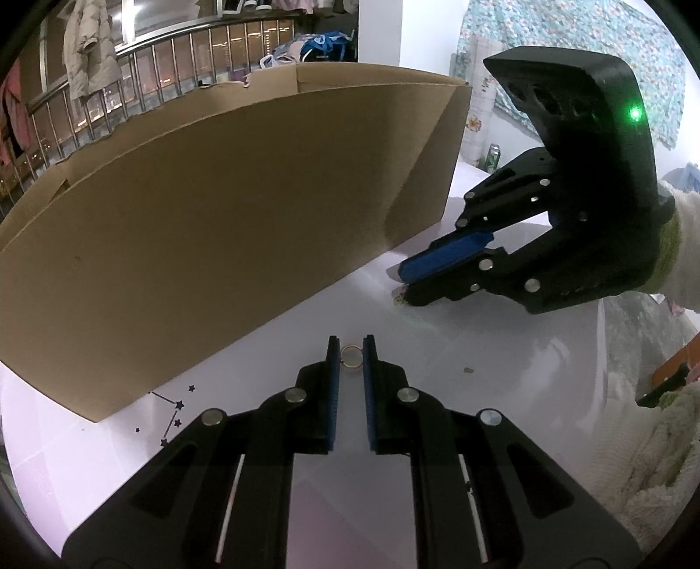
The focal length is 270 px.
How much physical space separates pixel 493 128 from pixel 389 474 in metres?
1.716

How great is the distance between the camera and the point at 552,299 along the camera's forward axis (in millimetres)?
92

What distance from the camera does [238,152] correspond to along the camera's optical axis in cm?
7.4

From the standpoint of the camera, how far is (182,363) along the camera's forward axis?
0.385 ft

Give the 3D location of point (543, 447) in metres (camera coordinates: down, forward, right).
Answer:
(0.085, 0.093, 0.100)

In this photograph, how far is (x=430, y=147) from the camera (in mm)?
138

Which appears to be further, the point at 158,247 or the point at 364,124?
the point at 364,124

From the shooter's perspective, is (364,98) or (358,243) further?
(358,243)

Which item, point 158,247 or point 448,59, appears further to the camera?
point 448,59

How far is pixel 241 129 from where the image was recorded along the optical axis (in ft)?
0.227

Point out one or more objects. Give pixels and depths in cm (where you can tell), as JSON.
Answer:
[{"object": "small gold ring", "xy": [351, 355]}, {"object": "crumb", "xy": [467, 369], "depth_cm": 12.6}, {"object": "box", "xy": [218, 218], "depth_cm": 8.5}, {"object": "white table", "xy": [503, 390], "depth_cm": 11.6}, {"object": "chain", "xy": [399, 298]}]

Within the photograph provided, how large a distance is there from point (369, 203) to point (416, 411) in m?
0.105

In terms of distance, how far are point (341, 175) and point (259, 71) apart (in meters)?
0.206

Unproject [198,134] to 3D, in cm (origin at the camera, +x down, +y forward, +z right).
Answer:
(-4.3, 6.1, -4.4)

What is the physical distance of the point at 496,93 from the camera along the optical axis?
3.483ft

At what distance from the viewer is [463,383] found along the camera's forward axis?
121mm

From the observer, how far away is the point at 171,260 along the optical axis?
82 mm

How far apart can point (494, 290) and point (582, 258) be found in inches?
1.86
